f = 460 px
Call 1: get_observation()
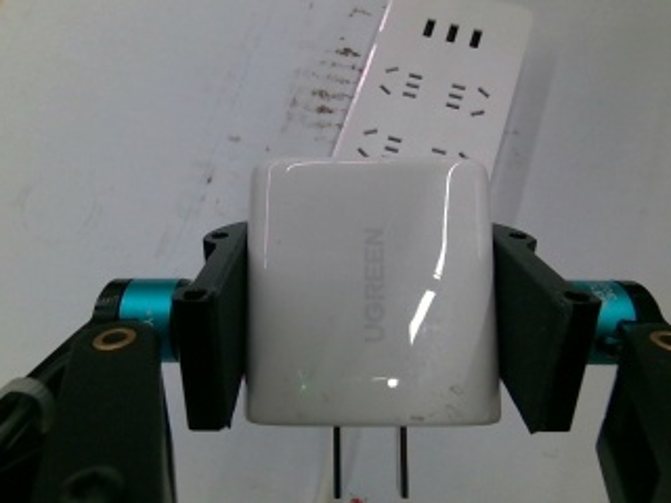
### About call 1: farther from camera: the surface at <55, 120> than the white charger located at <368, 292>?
Yes

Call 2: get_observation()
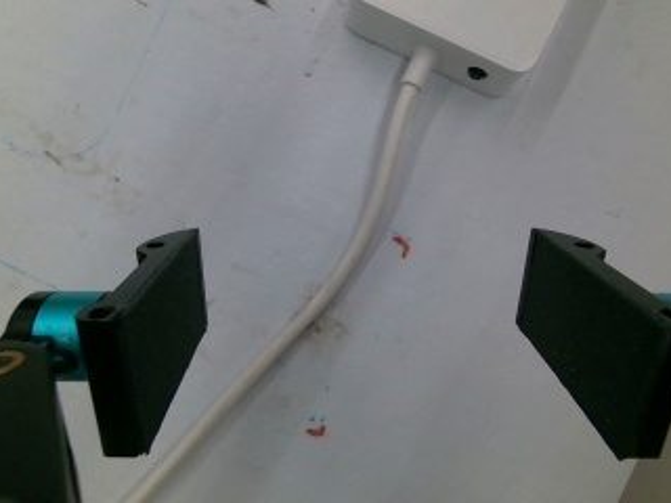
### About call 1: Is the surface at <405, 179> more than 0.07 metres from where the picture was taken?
Yes

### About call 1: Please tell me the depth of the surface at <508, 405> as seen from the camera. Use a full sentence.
By my estimate, the surface at <508, 405> is 0.243 metres from the camera.

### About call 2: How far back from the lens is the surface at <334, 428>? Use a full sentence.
Relative to the camera, the surface at <334, 428> sits at a depth of 0.215 metres.

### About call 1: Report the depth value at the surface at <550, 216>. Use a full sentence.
From the lens, the surface at <550, 216> is about 0.268 metres away.

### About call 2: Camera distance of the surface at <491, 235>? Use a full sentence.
The surface at <491, 235> lies at roughly 0.218 metres from the camera.

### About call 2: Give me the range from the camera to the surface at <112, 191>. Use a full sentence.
The z-distance from the camera to the surface at <112, 191> is 0.215 metres.

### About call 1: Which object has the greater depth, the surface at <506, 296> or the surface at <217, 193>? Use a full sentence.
Depth comparison of the surface at <506, 296> and the surface at <217, 193>: the farther is the surface at <217, 193>.

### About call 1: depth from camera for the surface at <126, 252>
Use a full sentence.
The range from the camera to the surface at <126, 252> is 0.278 metres.

